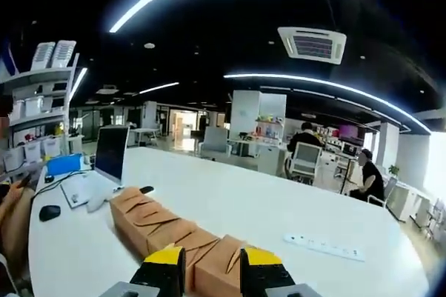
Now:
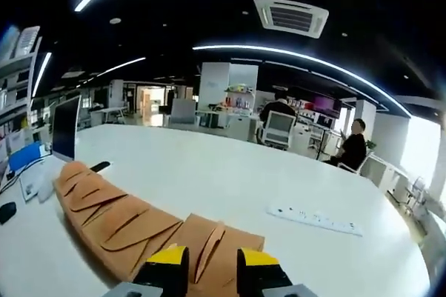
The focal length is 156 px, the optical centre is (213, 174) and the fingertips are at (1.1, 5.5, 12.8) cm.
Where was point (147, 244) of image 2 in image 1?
[196, 254]
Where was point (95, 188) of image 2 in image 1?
[154, 211]
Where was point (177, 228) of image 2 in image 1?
[215, 243]
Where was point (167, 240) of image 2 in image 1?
[207, 251]
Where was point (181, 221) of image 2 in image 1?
[219, 238]
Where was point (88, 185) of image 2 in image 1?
[149, 208]
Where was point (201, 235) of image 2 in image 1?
[231, 249]
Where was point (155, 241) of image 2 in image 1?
[201, 249]
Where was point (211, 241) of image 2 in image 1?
[237, 253]
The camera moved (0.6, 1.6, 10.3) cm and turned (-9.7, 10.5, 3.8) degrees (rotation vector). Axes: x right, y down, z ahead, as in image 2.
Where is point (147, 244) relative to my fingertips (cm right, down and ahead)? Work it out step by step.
Same point in image 1: (196, 254)
Lens distortion: too large to triangulate
Depth by eye ≈ 13.6 cm
Right of the camera ≈ -6.7 cm
Down from the camera ≈ 7.2 cm
Offset = (right, down, depth) - fingertips = (-6.7, 7.2, 13.6) - (1.1, 5.5, 12.8) = (-7.8, 1.7, 0.8) cm
Between the fingers? no
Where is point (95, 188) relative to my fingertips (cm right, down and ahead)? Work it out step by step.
Same point in image 1: (154, 211)
Lens distortion: too large to triangulate
Depth by eye ≈ 19.4 cm
Right of the camera ≈ -18.6 cm
Down from the camera ≈ 2.3 cm
Offset = (right, down, depth) - fingertips = (-18.6, 2.3, 19.4) - (1.1, 5.5, 12.8) = (-19.7, -3.2, 6.6) cm
Between the fingers? no
